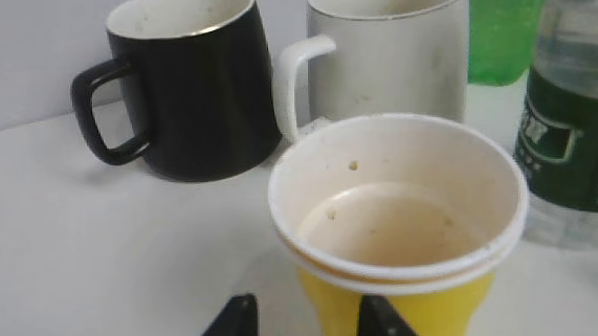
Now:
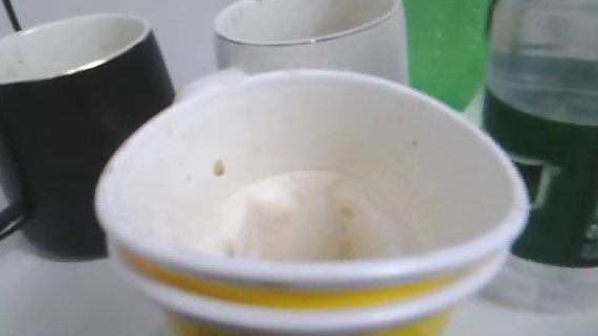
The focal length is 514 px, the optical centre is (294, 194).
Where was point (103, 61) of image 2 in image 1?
[218, 26]
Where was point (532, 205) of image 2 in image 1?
[558, 161]
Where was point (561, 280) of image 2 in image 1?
[577, 222]
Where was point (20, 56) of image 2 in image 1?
[145, 16]
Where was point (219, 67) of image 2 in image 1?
[309, 35]
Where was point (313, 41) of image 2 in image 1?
[390, 18]
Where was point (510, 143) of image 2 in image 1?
[546, 110]
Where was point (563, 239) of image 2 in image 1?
[581, 189]
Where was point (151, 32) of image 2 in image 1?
[255, 2]
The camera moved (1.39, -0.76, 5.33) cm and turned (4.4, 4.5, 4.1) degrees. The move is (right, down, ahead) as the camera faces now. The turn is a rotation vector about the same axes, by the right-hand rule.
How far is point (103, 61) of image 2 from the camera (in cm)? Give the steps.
In image 1: (218, 26)
Lens distortion: small
Corrected for the turn = (218, 26) rotated by (-4.4, -4.5, -4.1) degrees = (168, 74)
Parallax in x = 168 - 103 = 65 px
Pixels from centre = 168 - 294 = -126 px
Depth = (focal length * move right - pixels from centre * move ahead) / parallax = (514 * 1.39 - (-126) * 5.33) / 65 = (714.46 - (-671.58)) / 65 = 1386.04 / 65 = 21.3 cm
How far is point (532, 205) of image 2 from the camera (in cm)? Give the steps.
In image 1: (558, 161)
Lens distortion: small
Corrected for the turn = (558, 161) rotated by (-4.4, -4.5, -4.1) degrees = (507, 184)
Parallax in x = 507 - 532 = -25 px
Pixels from centre = 507 - 294 = 213 px
Depth = (focal length * move right - pixels from centre * move ahead) / parallax = (514 * 1.39 - 213 * 5.33) / (-25) = (714.46 - 1135.29) / (-25) = -420.83 / (-25) = 16.8 cm
